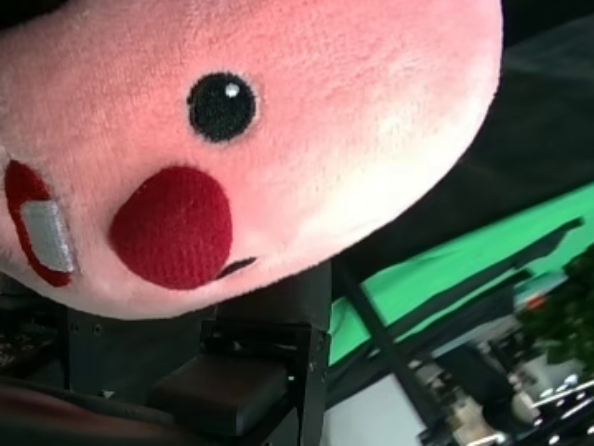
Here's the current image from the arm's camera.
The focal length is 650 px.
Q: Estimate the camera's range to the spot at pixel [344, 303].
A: 0.735 metres.
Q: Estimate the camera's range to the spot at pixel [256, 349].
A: 0.135 metres.
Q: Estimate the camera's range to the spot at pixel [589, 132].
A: 0.871 metres.
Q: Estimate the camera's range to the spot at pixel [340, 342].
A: 0.776 metres.
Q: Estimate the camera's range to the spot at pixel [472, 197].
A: 0.802 metres.
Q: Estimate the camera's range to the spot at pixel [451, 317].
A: 1.229 metres.
